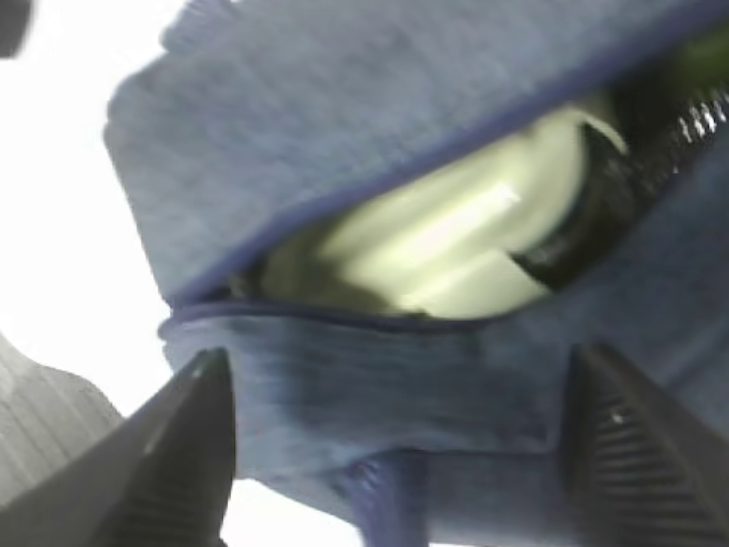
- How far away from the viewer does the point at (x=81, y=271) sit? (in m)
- 0.442 metres
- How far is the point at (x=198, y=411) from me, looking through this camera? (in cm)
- 10.2 centimetres
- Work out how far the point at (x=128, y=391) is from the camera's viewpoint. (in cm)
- 42.4 centimetres
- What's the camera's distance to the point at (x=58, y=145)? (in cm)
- 45.4 centimetres
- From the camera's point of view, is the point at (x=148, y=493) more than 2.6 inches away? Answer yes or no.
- yes
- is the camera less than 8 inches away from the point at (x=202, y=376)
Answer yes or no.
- yes
